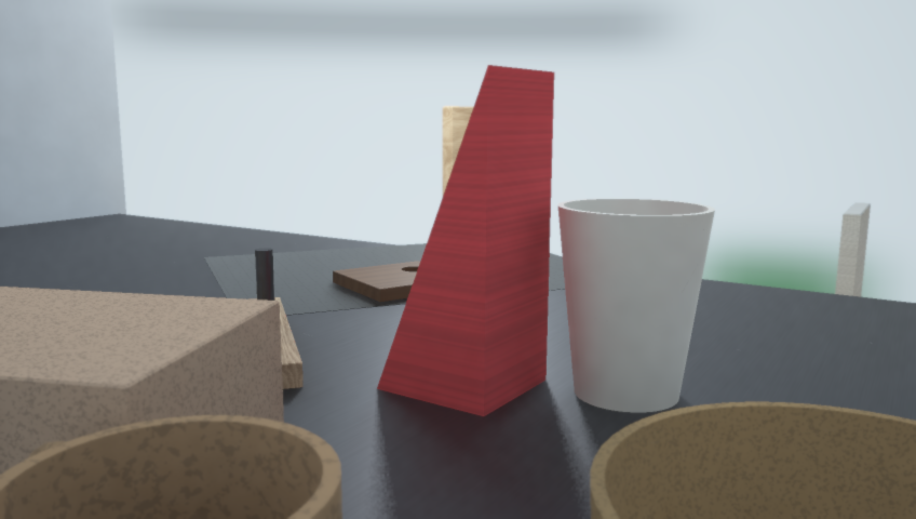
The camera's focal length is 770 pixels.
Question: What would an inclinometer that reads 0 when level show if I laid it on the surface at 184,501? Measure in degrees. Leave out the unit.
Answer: 90

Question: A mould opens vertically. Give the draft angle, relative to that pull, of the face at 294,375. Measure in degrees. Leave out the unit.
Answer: 0

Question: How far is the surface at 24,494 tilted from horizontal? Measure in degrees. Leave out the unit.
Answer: 90

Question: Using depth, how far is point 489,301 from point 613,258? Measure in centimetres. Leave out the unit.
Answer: 6

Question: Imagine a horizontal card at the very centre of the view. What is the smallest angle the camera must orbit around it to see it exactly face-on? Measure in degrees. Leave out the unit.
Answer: 79

